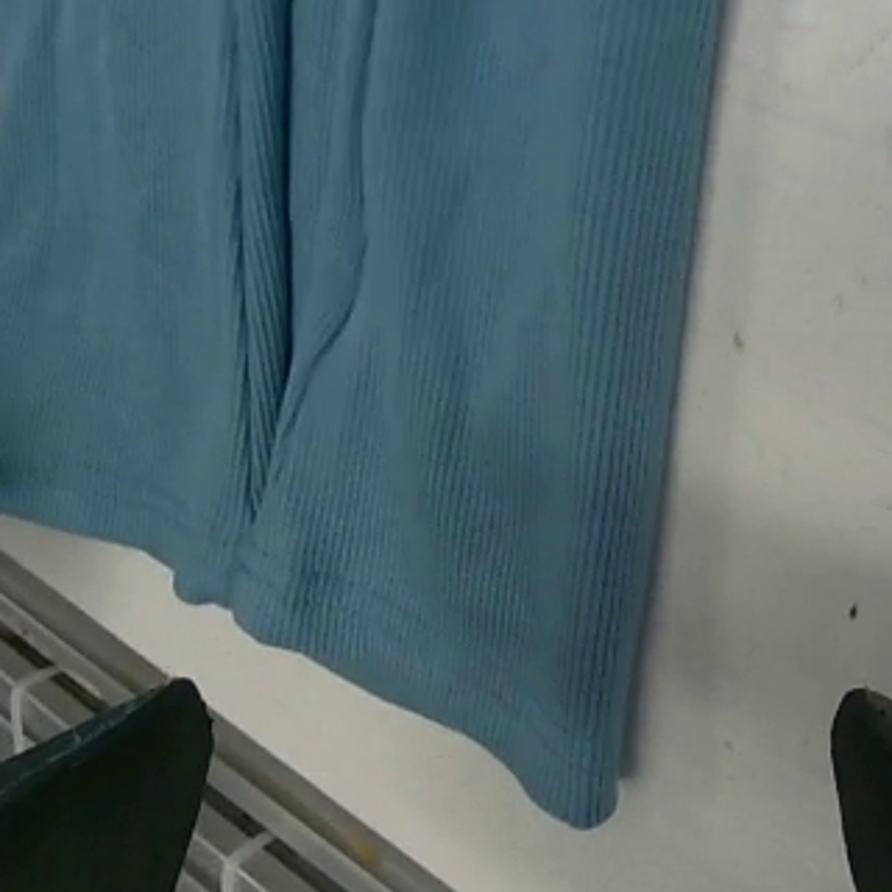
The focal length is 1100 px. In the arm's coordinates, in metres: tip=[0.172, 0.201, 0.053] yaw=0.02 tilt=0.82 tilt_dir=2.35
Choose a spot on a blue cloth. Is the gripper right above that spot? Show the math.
Blue cloth: at (344, 179)
Spot straight below the gripper: (677, 629)
Gap right in the image ≈ -0.062 m
Gap up in the image ≈ 0.071 m
Image right, in the arm's axes = (cos(yaw), sin(yaw)) = (cos(0.02), sin(0.02)) = (1.000, 0.020)
Image up, in the arm's axes = (-sin(yaw), cos(yaw)) = (-0.020, 1.000)
Move = gap right × image right + gap up × image up = -0.062 × (1.000, 0.020) + 0.071 × (-0.020, 1.000) = (-0.063, 0.070) m
New position = tip + move = (0.172, 0.201) + (-0.063, 0.070) = (0.109, 0.271) m
Length of the move = √((-0.063)² + 0.070²) = 0.094 m
Lined up (within 0.02 m)? 0.094 ≥ 0.02, so no
